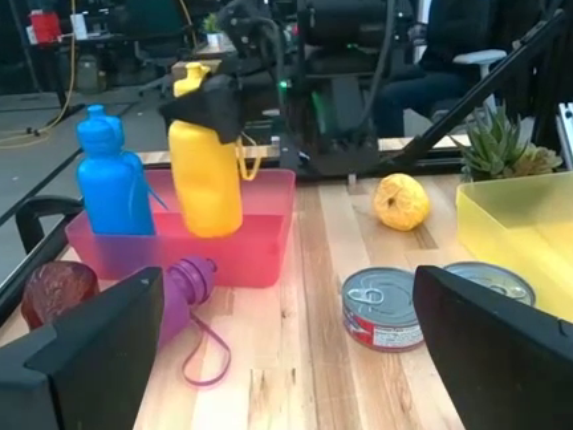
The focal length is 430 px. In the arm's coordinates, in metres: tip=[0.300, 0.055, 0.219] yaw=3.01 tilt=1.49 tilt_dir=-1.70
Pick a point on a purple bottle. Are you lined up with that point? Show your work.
Purple bottle: pixel (189, 278)
Going straight down, the gripper lands: below the picture
Offset right in the picture ≈ -0.094 m
Offset up in the picture ≈ 0.258 m
Picture right, in the arm's axes = (cos(yaw), sin(yaw)) = (cos(3.01), sin(3.01)) = (-0.991, 0.131)
Picture up, in the arm's axes = (-sin(yaw), cos(yaw)) = (-0.131, -0.991)
Move = offset right × picture right + offset up × picture up = -0.094 × (-0.991, 0.131) + 0.258 × (-0.131, -0.991) = (0.059, -0.268) m
Goal = tip + move = (0.300, 0.055) + (0.059, -0.268) = (0.359, -0.213) m
Length of the move = √(0.059² + (-0.268)²) = 0.274 m
Lined up (within 0.02 m)? 0.274 ≥ 0.02, so no
